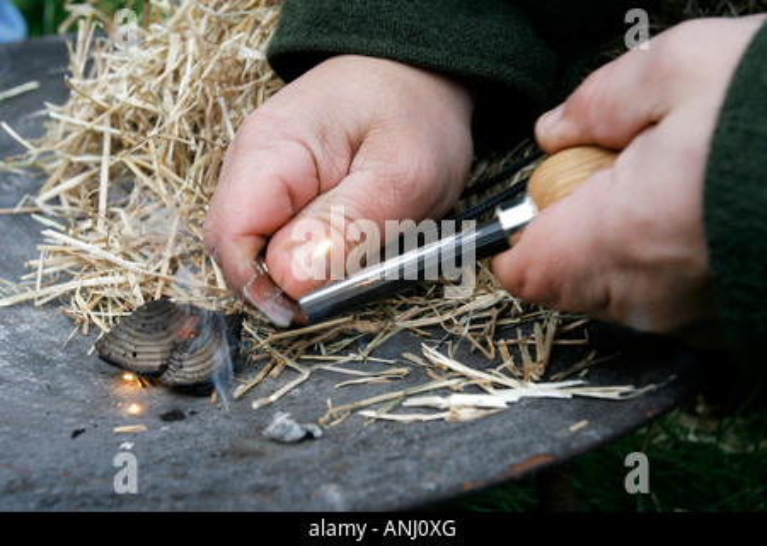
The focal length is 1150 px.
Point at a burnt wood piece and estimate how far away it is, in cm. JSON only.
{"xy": [173, 343], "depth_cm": 48.2}
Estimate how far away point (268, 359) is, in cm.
49.6
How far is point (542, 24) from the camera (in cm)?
58.2
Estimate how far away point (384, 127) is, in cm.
52.0
